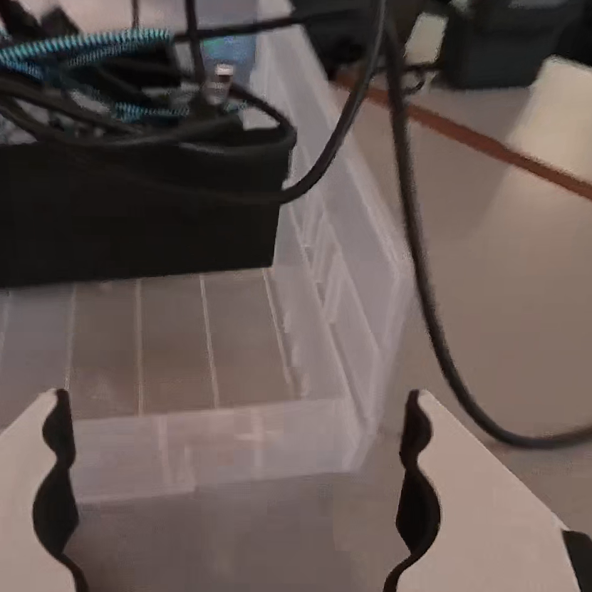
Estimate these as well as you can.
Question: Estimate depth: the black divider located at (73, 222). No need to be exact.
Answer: approx. 28 centimeters

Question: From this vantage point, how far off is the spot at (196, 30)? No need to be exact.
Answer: approx. 31 centimeters

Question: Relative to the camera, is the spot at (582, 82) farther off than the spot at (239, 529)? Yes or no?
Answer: yes

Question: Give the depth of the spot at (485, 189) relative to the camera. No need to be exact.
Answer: approx. 41 centimeters

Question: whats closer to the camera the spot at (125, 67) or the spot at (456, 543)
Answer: the spot at (456, 543)

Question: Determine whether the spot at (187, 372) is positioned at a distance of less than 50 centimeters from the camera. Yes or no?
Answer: yes

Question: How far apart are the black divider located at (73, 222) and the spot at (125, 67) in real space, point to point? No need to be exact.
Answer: approx. 8 centimeters

